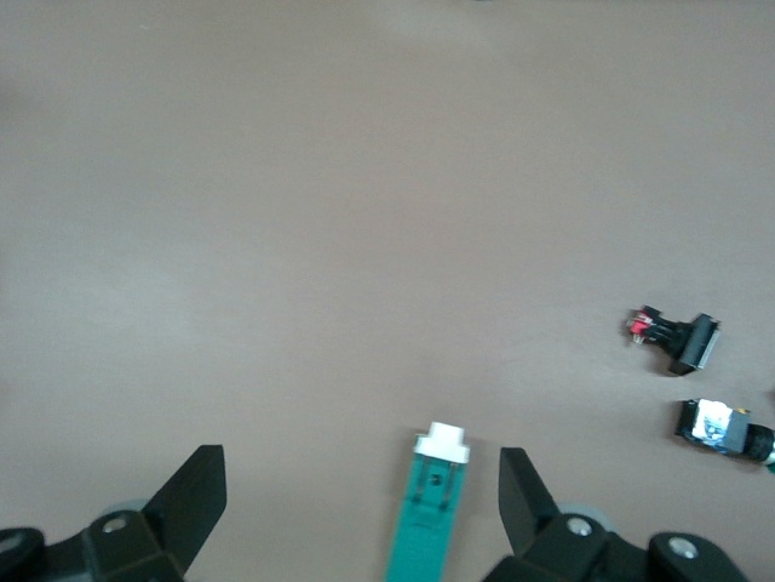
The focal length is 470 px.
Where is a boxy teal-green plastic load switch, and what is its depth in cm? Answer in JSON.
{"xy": [437, 475], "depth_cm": 36.8}
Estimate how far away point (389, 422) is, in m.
0.426
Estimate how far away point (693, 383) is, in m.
0.420
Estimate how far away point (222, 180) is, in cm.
49.6
